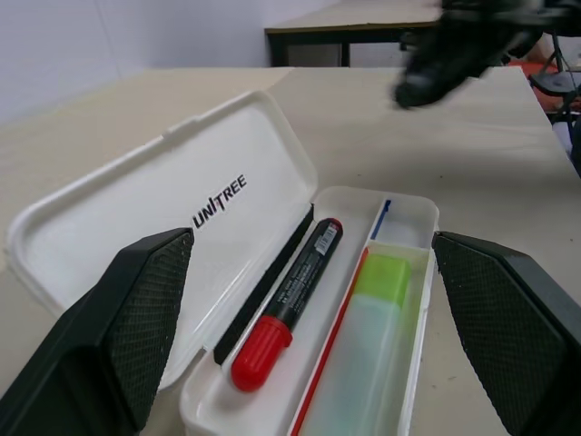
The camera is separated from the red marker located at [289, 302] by 20 centimetres.
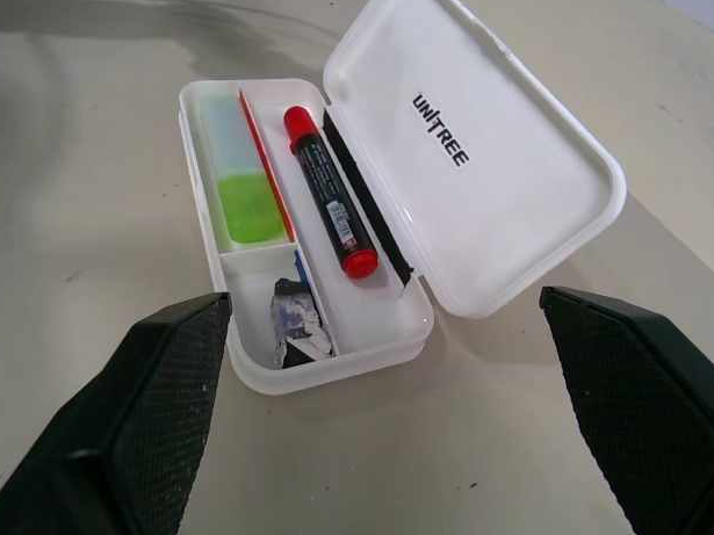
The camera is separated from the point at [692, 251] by 28 centimetres.
